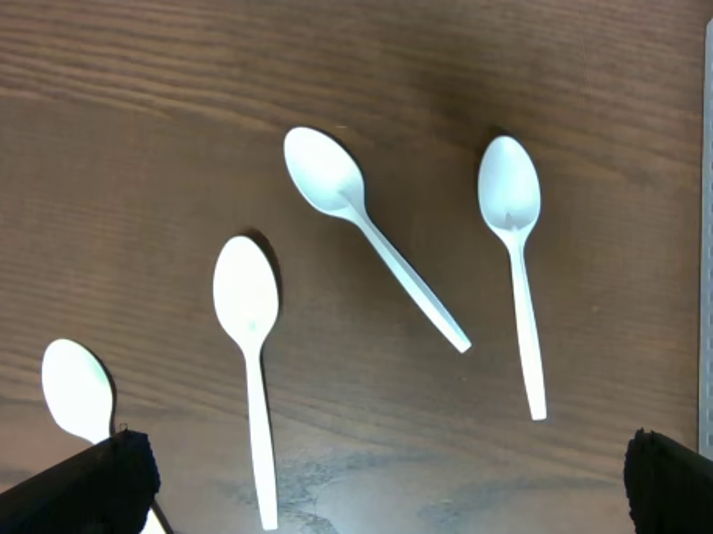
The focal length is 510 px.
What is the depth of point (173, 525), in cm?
28.9
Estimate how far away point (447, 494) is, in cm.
28.9
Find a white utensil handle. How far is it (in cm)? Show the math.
Position in the image: (419, 293)
Edge pixels: (356, 217), (466, 348)
Size in pixels = sqrt((466 - 356)**2 + (348 - 217)**2) = 171 px
True size ~ 10.3 cm
Depth = focal length * true size / size in pixels = 510 * 10.3 / 171 = 30.7 cm
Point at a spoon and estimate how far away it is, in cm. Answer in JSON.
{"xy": [326, 176], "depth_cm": 31.0}
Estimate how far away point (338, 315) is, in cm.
30.7
